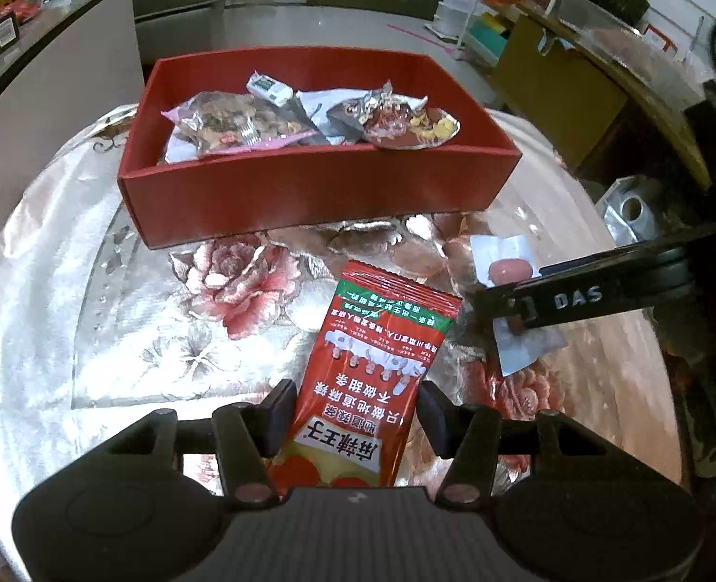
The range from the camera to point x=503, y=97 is 81.0 centimeters.
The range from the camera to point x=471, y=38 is 103.0 centimeters.
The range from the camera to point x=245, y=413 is 10.0 centimeters.
